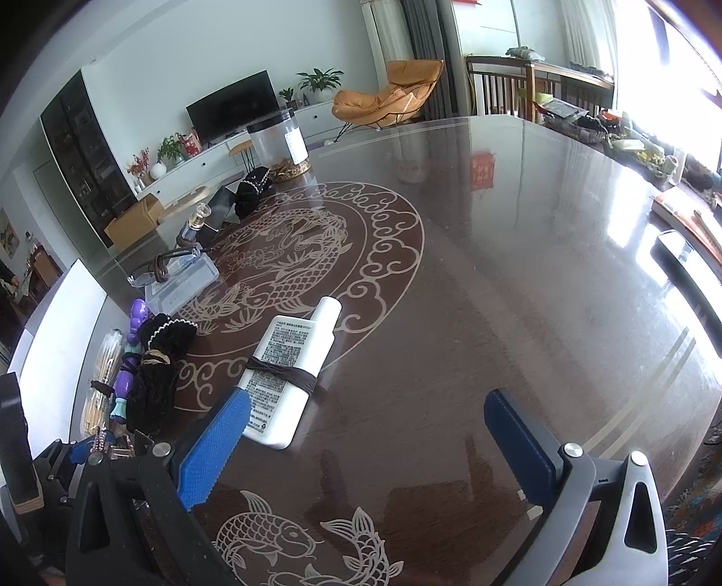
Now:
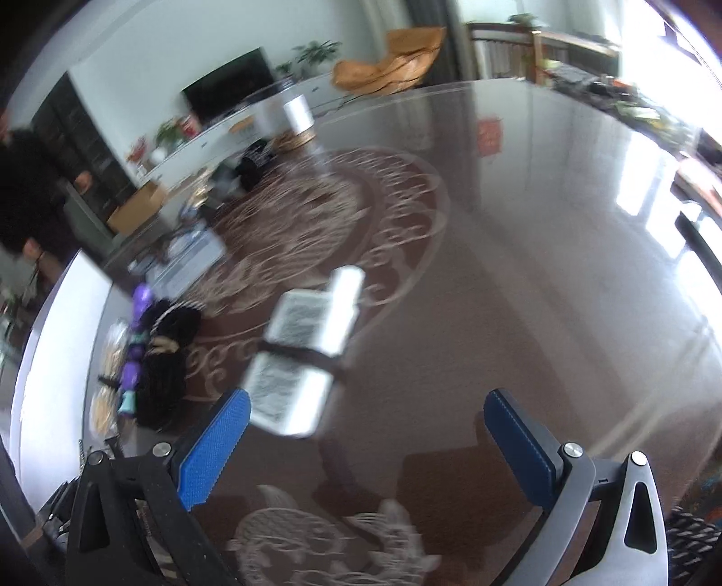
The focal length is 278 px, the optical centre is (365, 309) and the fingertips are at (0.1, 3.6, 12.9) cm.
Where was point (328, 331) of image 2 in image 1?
[310, 355]
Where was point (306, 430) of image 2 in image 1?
[286, 442]
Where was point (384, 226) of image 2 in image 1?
[369, 260]
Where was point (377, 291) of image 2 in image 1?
[357, 320]
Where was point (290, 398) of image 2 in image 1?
[273, 412]
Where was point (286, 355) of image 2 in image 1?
[270, 374]
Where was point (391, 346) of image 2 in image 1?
[368, 370]
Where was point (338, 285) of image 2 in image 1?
[321, 313]
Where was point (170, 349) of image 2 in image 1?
[164, 361]
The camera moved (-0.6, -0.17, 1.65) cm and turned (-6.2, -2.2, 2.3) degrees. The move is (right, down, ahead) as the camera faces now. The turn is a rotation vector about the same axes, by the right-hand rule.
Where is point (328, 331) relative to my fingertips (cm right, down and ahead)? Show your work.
Match in image 1: (310, 355)
Lens distortion: small
With the camera's turn undone = (310, 355) rotated by (6.2, 2.2, -2.3) degrees = (323, 326)
Disparity in x = 323 - 328 = -5 px, too small to triangulate
Depth ~ 15.2 cm
Right of the camera = (x - centre x) * depth / focal length = (328 - 365) * 15.2 / 278 = -2.0 cm
Down from the camera = (y - centre y) * depth / focal length = (331 - 309) * 15.2 / 278 = 1.2 cm
Offset = (right, down, depth) - fingertips = (-2.0, 1.2, 15.2) - (0.1, 3.6, 12.9) = (-2.1, -2.4, 2.3) cm
Would closing now pinch that exact spot? no
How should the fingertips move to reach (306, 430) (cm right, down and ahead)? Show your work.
Match in image 1: (286, 442)
Lens distortion: too large to triangulate
Depth ~ 13.7 cm
Right of the camera ~ -3.2 cm
Down from the camera ~ 6.5 cm
Offset = (right, down, depth) - fingertips = (-3.2, 6.5, 13.7) - (0.1, 3.6, 12.9) = (-3.3, 2.9, 0.8) cm
Would closing now pinch that exact spot? no
